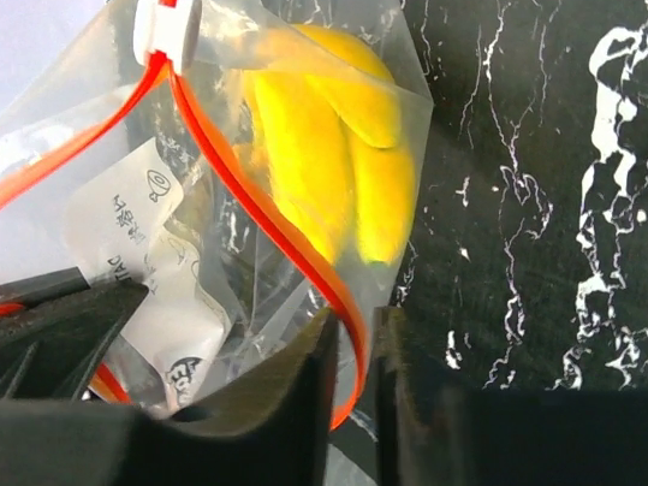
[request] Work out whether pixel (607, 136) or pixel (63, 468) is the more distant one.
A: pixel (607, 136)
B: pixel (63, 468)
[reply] A
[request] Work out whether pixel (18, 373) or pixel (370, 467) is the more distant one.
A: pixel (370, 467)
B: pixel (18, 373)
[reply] A
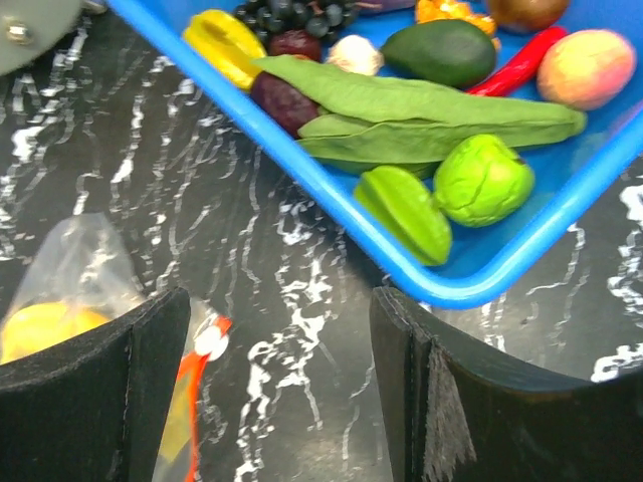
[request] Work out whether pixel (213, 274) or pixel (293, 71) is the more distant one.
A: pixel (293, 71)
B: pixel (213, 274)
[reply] B
